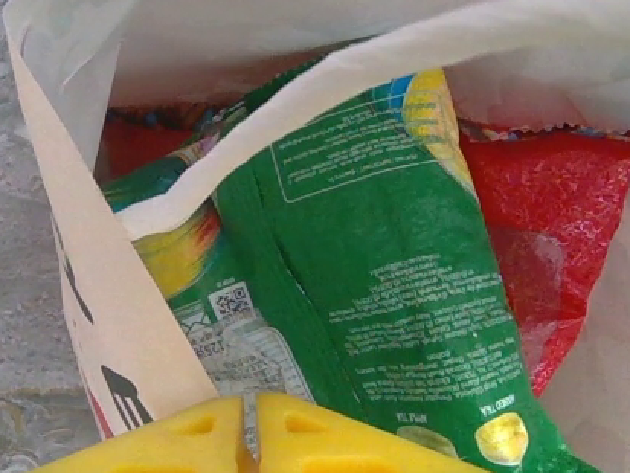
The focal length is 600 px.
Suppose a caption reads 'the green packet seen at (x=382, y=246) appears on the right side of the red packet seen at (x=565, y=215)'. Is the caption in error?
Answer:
yes
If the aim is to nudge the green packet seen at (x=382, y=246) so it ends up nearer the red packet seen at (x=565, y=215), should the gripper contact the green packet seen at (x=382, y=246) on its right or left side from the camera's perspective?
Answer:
left
